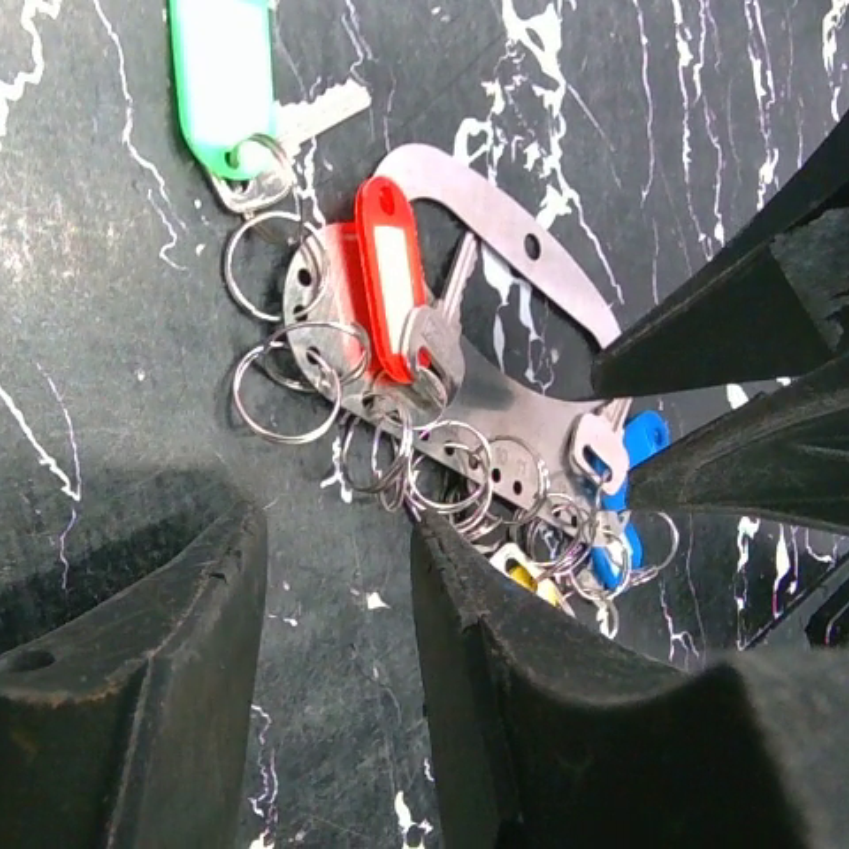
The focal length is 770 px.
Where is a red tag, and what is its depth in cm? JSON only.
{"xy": [384, 211], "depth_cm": 17.9}
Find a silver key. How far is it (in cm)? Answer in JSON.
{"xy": [430, 326], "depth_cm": 18.9}
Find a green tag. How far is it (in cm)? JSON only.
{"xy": [237, 57], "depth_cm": 16.2}
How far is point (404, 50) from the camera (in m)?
0.193
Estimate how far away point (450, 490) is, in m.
0.204
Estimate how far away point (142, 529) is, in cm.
15.1
